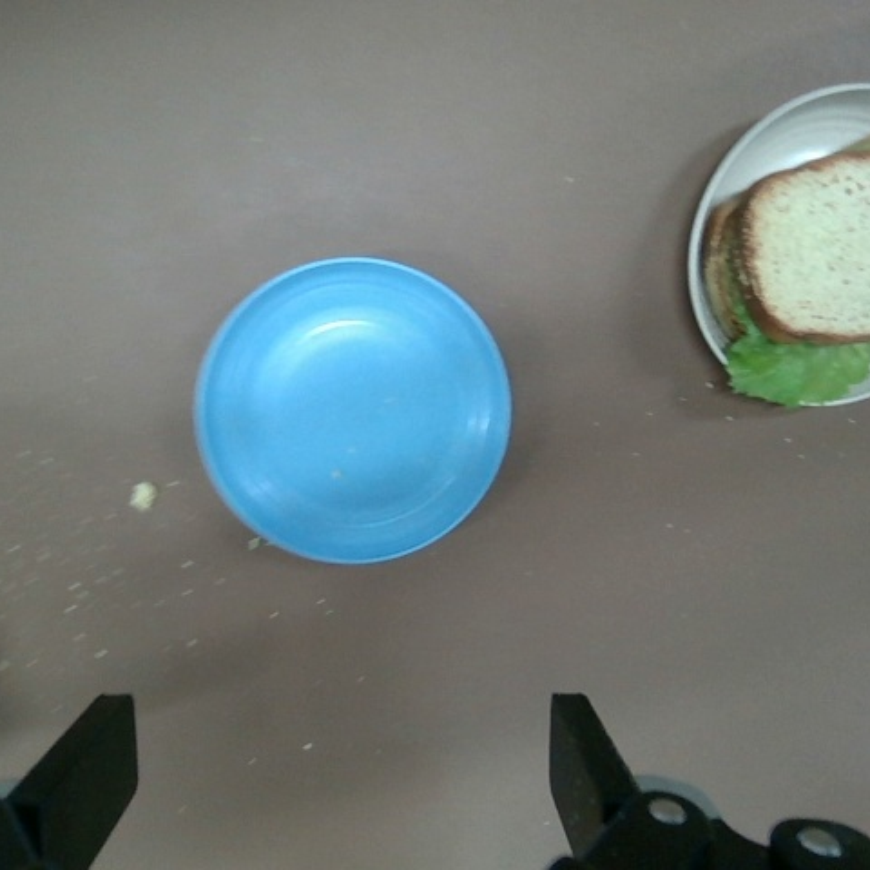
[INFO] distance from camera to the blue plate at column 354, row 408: 46 cm.
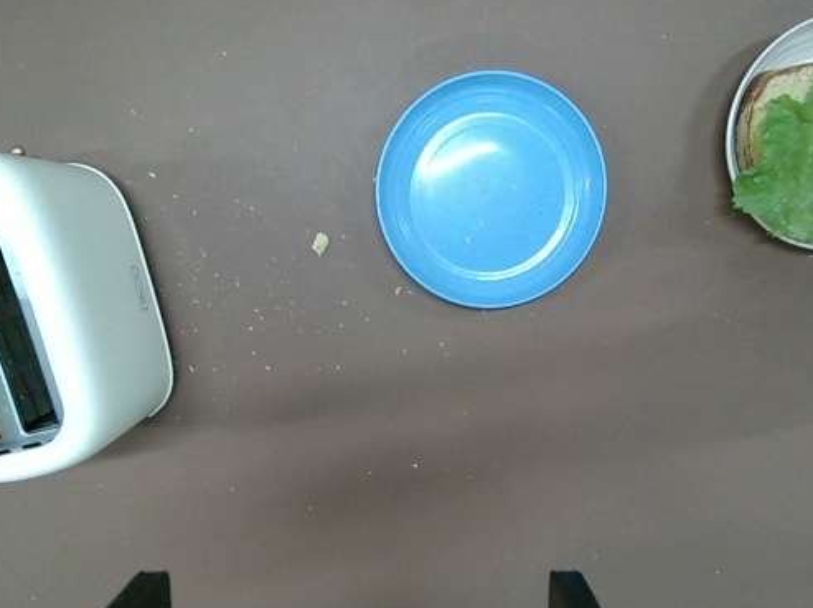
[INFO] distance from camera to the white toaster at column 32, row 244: 41 cm.
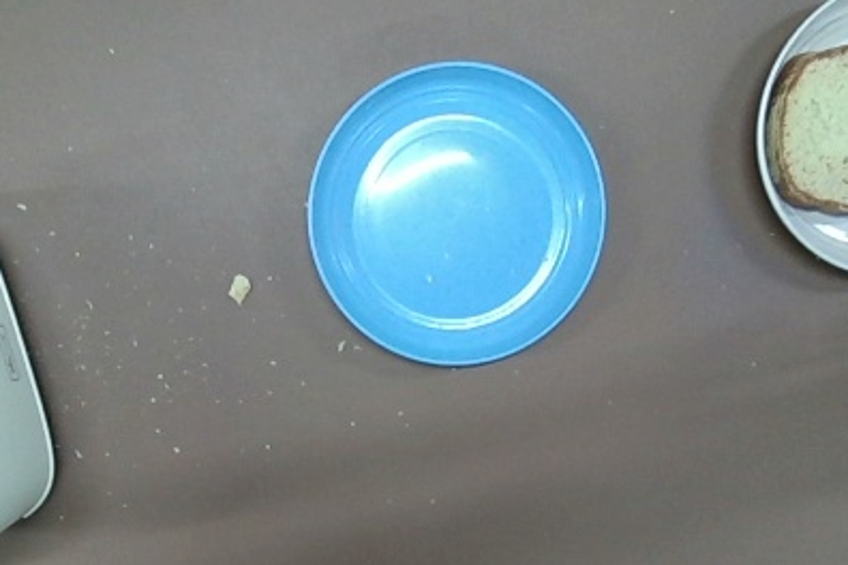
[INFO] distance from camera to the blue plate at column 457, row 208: 57 cm.
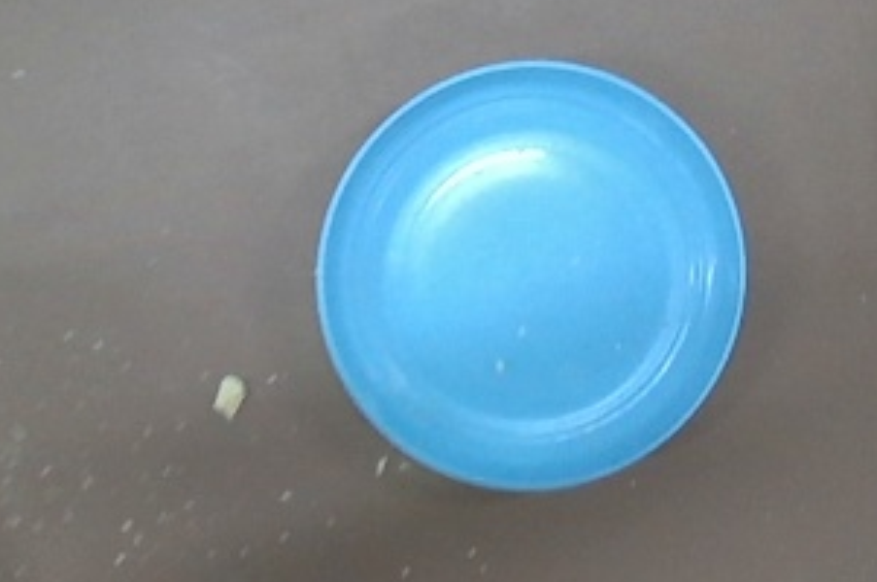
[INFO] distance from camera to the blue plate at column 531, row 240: 53 cm.
